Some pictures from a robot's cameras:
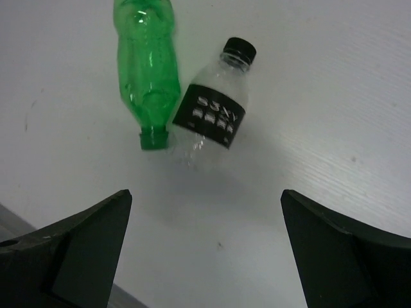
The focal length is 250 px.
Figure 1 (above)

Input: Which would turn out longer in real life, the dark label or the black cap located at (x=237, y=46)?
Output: dark label
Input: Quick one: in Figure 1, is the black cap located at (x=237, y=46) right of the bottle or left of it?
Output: right
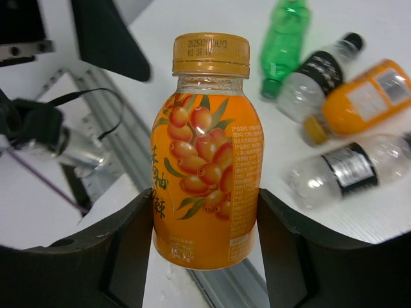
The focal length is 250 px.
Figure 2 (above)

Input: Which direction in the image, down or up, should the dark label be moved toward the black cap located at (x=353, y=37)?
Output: up
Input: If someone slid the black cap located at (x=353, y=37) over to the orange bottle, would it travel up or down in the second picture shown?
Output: down
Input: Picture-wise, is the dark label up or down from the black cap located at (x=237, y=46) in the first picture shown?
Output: down
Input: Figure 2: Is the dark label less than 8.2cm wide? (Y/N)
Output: Y.
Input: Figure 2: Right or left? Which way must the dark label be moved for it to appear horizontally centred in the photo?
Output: left
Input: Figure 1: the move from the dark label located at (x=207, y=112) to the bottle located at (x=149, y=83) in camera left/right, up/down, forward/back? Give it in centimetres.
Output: left by 5.9; up by 3.6; forward by 3.6
